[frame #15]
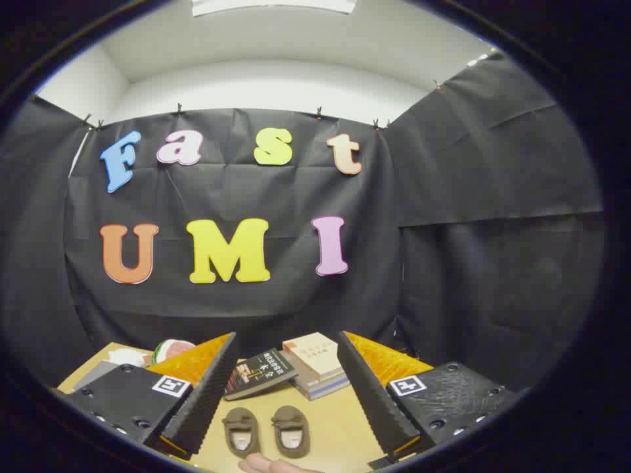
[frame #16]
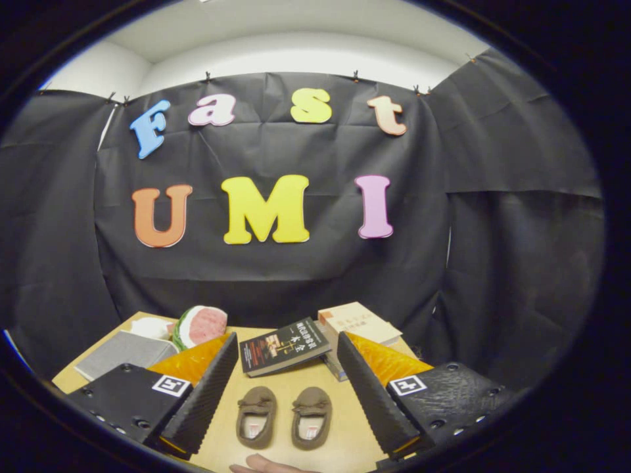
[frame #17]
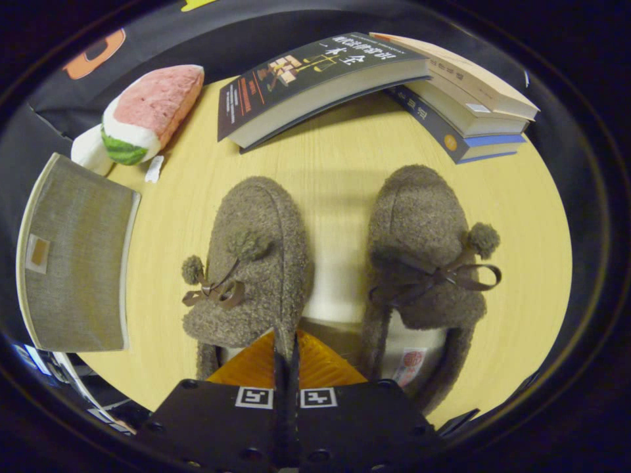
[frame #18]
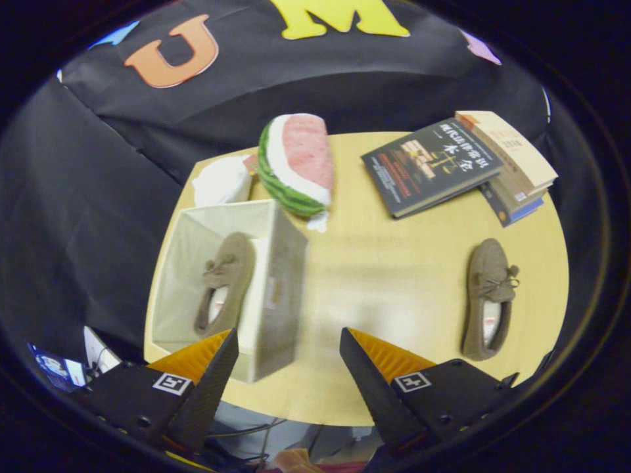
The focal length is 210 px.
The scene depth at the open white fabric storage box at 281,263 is eleven inches.
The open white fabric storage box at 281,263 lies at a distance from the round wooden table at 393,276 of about eight inches.
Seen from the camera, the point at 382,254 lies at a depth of fifteen inches.
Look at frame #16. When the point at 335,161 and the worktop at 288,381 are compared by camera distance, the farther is the point at 335,161.
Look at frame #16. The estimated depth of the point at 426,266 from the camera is thirty-seven inches.
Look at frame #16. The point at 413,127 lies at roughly thirty-six inches from the camera.
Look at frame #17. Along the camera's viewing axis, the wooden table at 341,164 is nine inches out.
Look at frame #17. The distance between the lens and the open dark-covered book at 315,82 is six inches.
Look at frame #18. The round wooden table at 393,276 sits fourteen inches from the camera.
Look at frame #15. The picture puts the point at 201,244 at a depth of thirty-three inches.
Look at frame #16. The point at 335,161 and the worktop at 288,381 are thirty-nine inches apart.
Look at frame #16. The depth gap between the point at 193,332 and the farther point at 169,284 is eleven inches.
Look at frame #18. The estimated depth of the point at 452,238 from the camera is fourteen inches.
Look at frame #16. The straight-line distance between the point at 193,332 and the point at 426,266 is forty inches.
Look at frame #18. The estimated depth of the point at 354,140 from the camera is twenty-one inches.
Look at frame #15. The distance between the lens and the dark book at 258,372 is twenty inches.
